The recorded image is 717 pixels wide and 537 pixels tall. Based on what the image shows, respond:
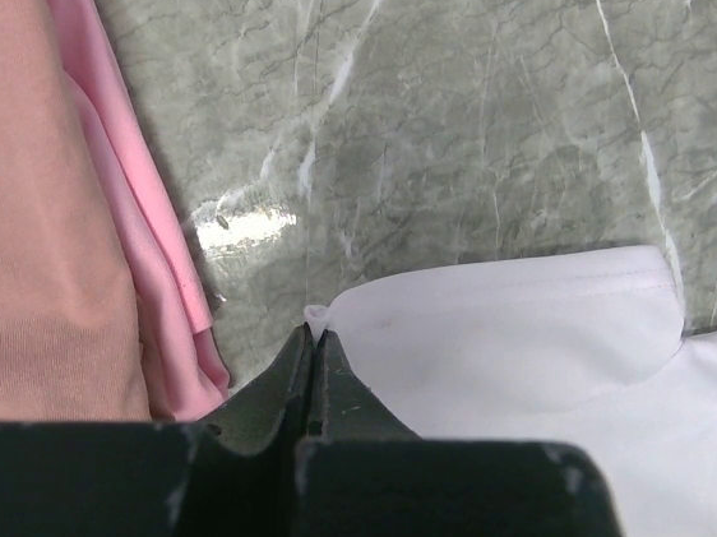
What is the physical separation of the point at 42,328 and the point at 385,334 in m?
0.128

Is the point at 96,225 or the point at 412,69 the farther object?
the point at 412,69

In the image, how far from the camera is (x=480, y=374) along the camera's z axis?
218mm

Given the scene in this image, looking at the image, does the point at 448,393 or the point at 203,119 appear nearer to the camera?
the point at 203,119

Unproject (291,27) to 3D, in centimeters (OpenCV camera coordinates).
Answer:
(-2.6, -9.3, 19.4)

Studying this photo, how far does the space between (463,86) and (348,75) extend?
1.81 inches

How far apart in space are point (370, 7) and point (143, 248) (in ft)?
0.415

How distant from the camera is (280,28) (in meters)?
0.194

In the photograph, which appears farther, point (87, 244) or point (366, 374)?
point (366, 374)

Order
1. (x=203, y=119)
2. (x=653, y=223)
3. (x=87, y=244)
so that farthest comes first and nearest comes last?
(x=653, y=223) → (x=203, y=119) → (x=87, y=244)

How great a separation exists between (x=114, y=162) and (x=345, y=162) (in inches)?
3.40

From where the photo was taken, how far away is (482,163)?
20.6cm

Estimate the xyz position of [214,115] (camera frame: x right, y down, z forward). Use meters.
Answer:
(-0.057, -0.060, 0.196)

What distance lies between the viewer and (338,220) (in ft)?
0.671

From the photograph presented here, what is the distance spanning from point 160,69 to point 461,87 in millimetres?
118

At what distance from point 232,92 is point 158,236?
0.063 m

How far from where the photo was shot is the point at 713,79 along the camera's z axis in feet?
0.688

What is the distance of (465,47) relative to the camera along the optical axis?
20.0 centimetres

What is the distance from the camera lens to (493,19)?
0.200 meters

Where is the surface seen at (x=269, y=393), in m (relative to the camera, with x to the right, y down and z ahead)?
(-0.017, 0.024, 0.093)

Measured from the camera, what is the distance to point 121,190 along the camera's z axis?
0.176m

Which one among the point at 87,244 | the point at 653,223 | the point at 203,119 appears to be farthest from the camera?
the point at 653,223

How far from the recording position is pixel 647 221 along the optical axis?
21.5 centimetres
